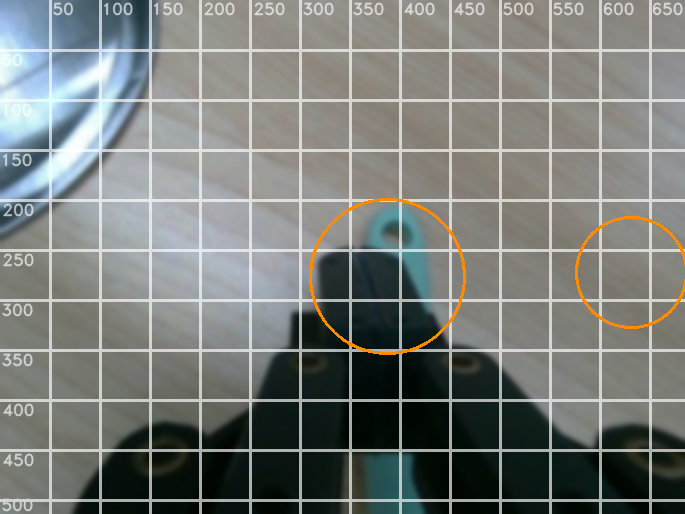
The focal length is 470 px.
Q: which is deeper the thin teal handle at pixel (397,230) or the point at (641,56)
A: point at (641,56)
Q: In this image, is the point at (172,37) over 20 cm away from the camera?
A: No.
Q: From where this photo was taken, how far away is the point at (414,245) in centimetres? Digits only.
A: 12.6
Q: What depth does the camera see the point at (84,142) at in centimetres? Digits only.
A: 12.3
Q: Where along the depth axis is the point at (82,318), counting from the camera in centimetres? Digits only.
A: 11.1
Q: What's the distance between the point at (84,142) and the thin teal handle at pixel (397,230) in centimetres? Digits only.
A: 8.9
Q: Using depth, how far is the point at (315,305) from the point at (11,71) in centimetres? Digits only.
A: 10.9
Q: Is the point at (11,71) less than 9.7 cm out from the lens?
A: No.
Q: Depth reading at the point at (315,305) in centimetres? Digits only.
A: 11.9
